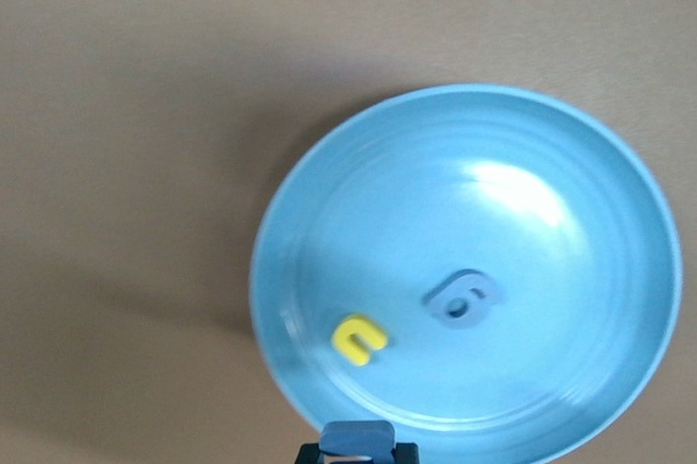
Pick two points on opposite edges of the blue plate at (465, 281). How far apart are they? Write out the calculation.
Physical size ≈ 19.2 cm
Edge pixels: (276, 195), (659, 358)
Size in the image = √((659 − 276)² + (358 − 195)²) = 416 px
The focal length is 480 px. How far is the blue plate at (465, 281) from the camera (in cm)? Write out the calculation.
Distance = focal length × physical size ÷ size in the image = 480 × 19.2 ÷ 416 = 22.2 cm
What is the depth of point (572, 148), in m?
0.202
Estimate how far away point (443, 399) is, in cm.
25.9
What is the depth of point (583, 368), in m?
0.243
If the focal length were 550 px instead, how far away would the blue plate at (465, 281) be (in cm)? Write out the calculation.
Distance = focal length × physical size ÷ size in the image = 550 × 19.2 ÷ 416 = 25.4 cm
